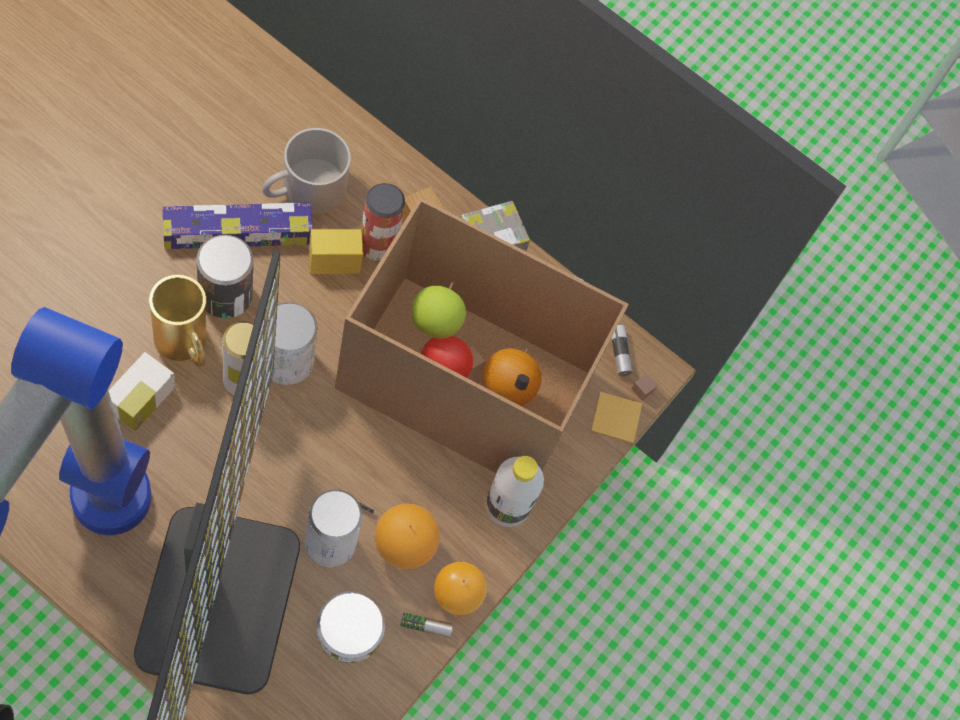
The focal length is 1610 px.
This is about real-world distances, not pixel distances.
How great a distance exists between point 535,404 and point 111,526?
0.588m

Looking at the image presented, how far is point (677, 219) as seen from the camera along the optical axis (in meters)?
2.389

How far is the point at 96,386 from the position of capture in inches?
63.04

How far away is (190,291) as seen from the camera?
2.121 metres

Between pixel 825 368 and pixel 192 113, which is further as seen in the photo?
pixel 825 368

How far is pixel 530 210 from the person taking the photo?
2.654 meters

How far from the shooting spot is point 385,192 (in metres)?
2.161

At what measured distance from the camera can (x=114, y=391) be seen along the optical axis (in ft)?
6.835

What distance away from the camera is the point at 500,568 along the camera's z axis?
83.05 inches

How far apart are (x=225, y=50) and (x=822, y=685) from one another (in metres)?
1.513

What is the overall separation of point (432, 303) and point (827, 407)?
1.280 metres

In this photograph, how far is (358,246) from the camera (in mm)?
2207

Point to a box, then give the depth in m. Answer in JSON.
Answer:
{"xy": [141, 390], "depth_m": 2.089}

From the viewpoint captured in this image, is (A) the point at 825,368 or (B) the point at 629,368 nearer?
(B) the point at 629,368

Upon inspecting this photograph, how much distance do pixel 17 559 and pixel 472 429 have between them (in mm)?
596

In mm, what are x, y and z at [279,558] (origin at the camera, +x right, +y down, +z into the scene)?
(-256, 254, 2063)

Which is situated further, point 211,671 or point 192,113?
point 192,113

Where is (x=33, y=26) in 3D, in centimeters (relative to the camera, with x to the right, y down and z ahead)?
(-64.9, -48.5, 234.6)
